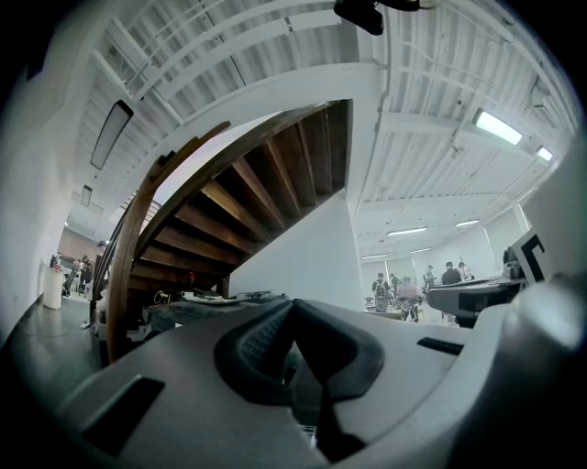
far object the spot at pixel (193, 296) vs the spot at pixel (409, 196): the spot at pixel (409, 196)
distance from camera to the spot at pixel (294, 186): 1.62 metres
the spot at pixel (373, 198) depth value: 2.47 metres
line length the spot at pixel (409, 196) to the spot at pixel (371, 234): 1.78 metres
